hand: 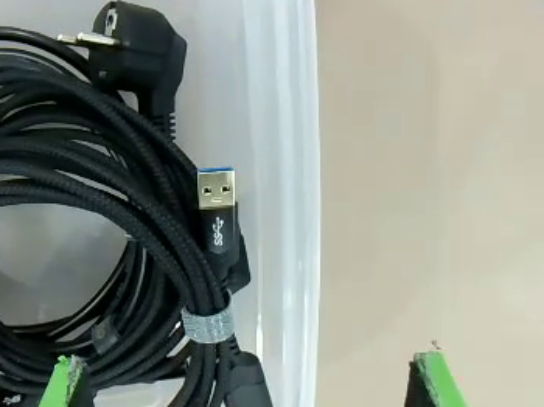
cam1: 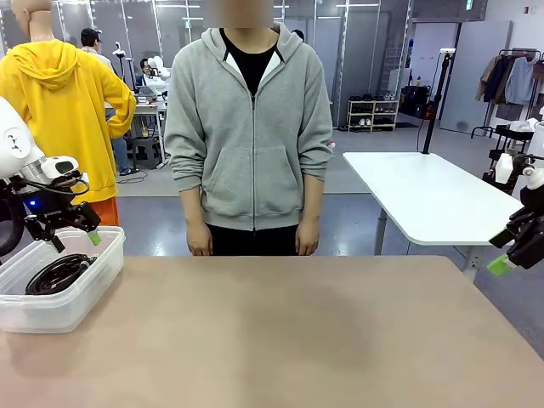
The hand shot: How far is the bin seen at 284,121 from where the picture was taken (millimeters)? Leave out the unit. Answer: 183
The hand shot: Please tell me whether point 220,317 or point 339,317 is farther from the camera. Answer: point 339,317
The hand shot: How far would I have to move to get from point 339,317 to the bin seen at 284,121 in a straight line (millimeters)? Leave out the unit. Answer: 180
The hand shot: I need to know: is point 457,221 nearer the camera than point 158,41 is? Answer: No
